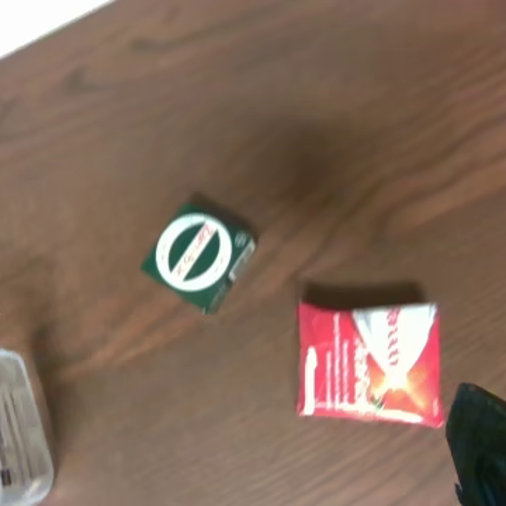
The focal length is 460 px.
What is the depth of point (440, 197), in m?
0.330
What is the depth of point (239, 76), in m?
0.400
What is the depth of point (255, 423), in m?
0.308
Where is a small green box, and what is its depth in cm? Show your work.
Pixel: (196, 260)
Opposite edges: (163, 231), (235, 278)
Span in pixels = sqrt((235 - 163)^2 + (278 - 231)^2) = 86 px
Actual span: about 6.3 cm
Depth = focal length * actual span / span in pixels = 460 * 6.3 / 86 = 33.7 cm
